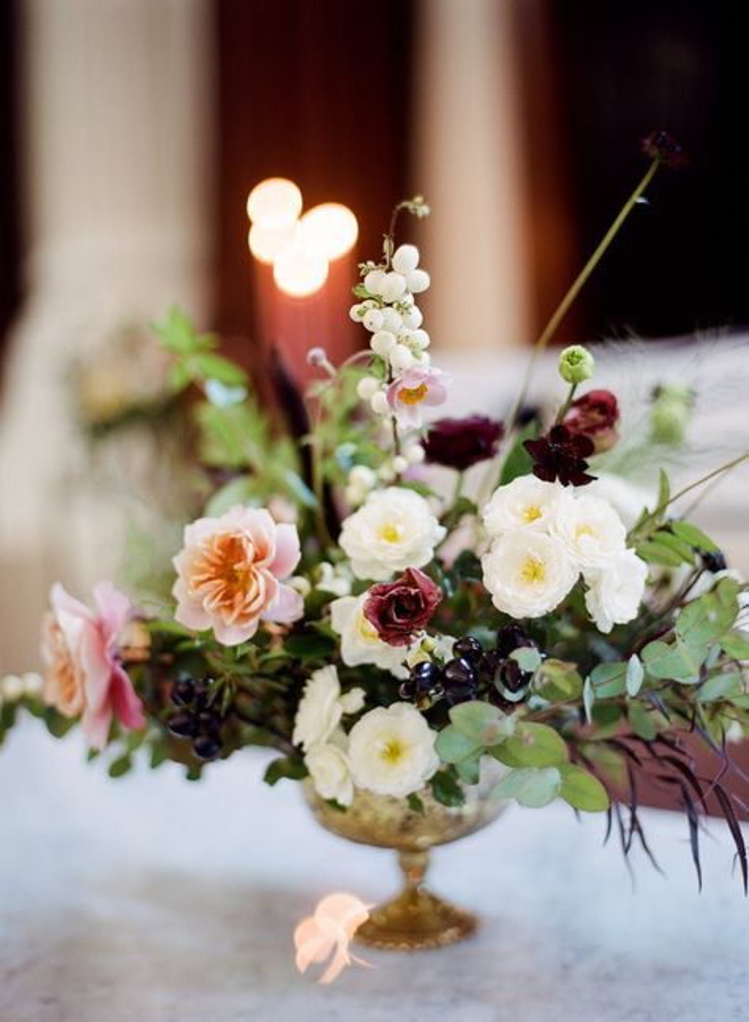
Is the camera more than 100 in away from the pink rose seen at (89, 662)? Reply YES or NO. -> NO.
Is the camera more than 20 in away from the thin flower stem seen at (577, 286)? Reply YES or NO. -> YES.
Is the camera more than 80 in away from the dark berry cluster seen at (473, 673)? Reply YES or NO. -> NO.
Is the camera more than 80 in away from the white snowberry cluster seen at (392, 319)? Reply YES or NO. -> NO.
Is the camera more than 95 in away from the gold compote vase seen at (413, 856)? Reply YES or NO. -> NO.
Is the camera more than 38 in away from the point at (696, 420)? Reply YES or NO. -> YES.
